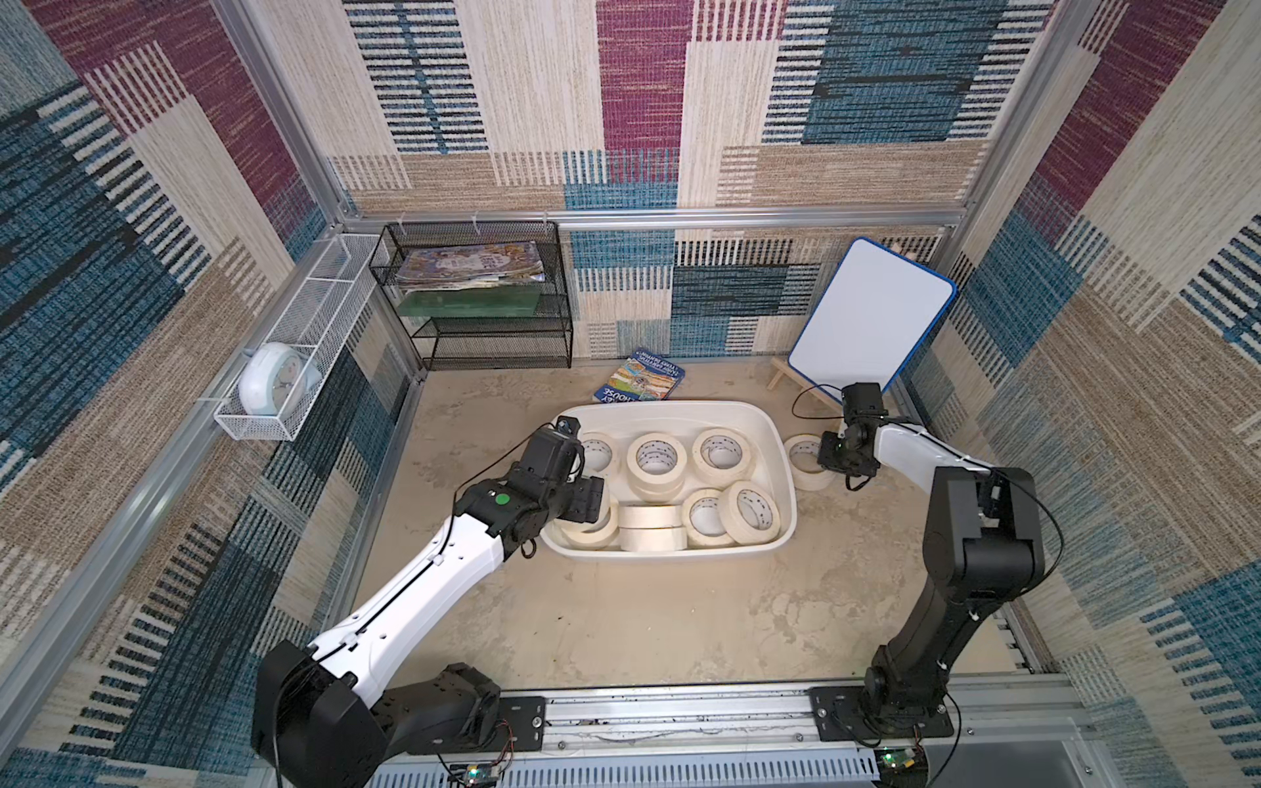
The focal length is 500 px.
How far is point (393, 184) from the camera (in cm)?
91.9
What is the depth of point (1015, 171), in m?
0.873
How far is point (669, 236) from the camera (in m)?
1.028
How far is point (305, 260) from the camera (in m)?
0.861
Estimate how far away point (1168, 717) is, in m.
0.636
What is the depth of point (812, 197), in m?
0.964
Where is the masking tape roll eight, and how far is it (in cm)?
(631, 538), 85.2 cm
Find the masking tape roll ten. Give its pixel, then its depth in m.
(749, 514), 0.959 m
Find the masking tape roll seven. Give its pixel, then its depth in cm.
(647, 515), 88.2 cm
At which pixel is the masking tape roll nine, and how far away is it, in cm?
(703, 526), 94.3 cm
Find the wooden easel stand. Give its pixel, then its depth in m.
(781, 368), 1.123 m
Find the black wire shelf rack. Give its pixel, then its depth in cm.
(475, 295), 102.5 cm
